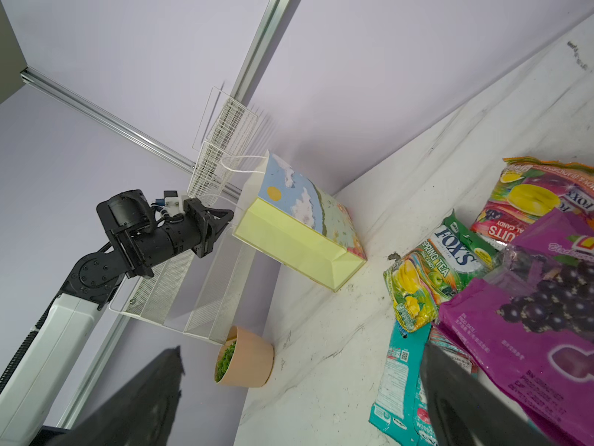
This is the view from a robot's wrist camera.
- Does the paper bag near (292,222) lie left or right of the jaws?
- Left
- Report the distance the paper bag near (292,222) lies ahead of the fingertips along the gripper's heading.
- 14.7 inches
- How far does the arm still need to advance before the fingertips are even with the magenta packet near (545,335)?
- 3.0 inches
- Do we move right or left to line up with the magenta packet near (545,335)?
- Right
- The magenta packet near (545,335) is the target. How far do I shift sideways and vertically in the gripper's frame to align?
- Right 7.6 inches and down 3.0 inches
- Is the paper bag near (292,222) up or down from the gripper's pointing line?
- Down
